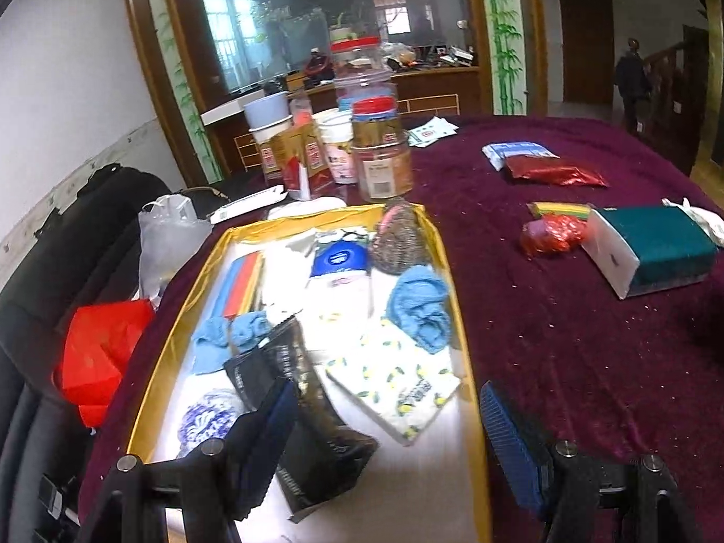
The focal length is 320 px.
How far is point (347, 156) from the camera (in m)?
0.444
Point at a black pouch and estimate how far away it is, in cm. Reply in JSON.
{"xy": [322, 459], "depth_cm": 15.6}
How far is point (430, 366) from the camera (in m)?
0.199
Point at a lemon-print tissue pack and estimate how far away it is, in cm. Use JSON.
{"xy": [404, 384], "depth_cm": 19.0}
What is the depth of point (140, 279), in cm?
77.5
